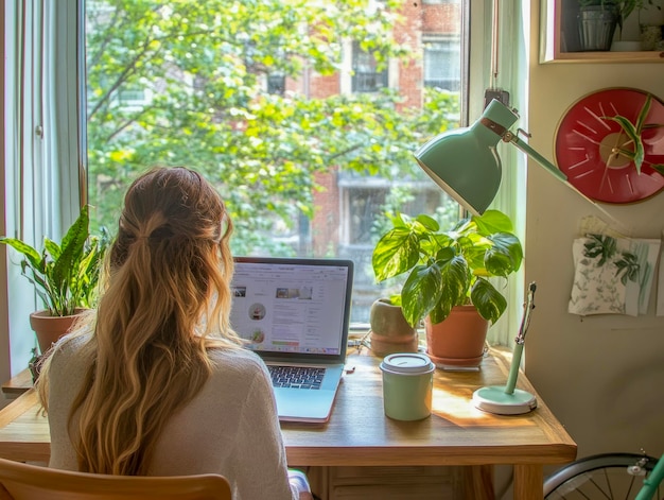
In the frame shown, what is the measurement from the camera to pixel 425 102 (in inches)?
77.6

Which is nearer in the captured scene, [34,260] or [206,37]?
[34,260]

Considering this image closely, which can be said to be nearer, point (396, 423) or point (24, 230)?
point (396, 423)

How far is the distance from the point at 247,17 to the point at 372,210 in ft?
2.37

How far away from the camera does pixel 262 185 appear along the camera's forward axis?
2.17 meters

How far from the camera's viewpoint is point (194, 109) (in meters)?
2.18

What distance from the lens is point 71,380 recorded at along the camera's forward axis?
1032 mm

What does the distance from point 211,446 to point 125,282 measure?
26 cm

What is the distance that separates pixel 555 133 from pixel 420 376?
0.69 m

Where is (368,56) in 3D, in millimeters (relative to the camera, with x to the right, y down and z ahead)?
(107, -566, 2039)

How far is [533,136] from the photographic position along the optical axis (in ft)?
5.37

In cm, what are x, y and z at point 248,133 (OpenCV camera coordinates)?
(-26, -36, 215)

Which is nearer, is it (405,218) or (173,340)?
(173,340)

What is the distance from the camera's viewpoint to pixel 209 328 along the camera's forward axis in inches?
42.0

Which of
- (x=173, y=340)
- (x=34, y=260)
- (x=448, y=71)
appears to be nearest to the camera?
(x=173, y=340)

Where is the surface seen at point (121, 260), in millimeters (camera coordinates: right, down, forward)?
(-322, 16, 1064)

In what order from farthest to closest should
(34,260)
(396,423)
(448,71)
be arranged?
(448,71)
(34,260)
(396,423)

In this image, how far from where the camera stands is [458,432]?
129cm

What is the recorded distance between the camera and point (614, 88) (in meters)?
1.60

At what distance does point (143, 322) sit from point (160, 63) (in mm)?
1385

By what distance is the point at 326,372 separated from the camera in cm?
156

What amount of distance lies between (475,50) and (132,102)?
102cm

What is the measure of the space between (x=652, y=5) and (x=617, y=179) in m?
0.41
